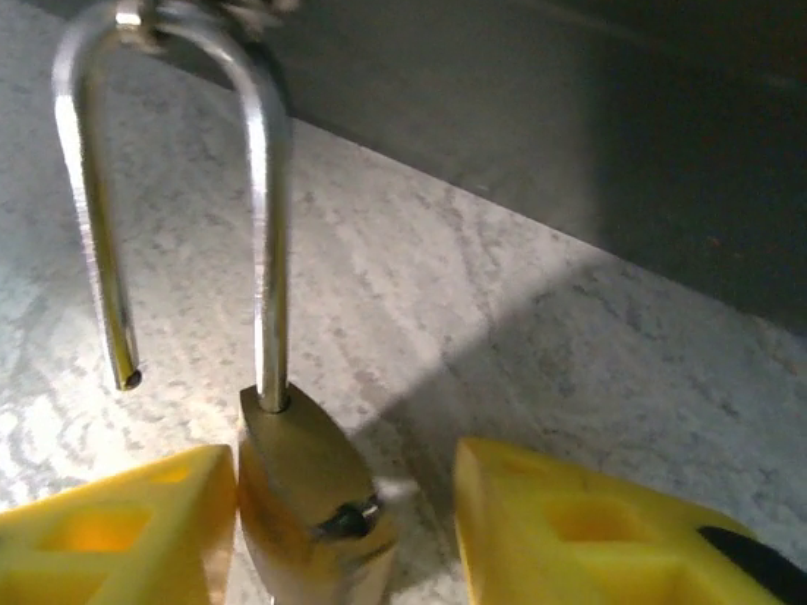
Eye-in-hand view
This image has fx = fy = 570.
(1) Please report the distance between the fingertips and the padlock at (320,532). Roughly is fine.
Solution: ~2 cm
